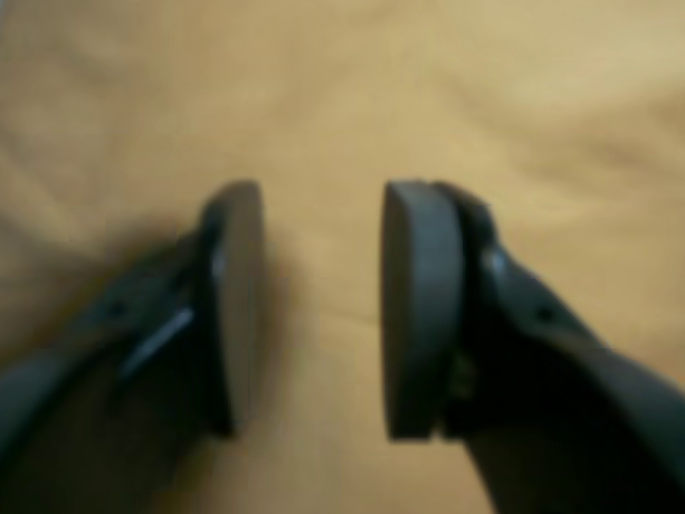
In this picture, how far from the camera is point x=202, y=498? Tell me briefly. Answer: The distance from the camera to point x=202, y=498 is 14.6cm.
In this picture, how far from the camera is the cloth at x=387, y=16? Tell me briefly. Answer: The distance from the camera to the cloth at x=387, y=16 is 16.2cm.
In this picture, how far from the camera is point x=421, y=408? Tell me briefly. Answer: The distance from the camera to point x=421, y=408 is 9.8cm.
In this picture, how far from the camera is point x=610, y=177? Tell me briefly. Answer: The distance from the camera to point x=610, y=177 is 23.1cm.
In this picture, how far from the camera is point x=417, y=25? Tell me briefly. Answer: The distance from the camera to point x=417, y=25 is 16.8cm.
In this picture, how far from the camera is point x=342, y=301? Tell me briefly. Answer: The distance from the camera to point x=342, y=301 is 16.4cm.
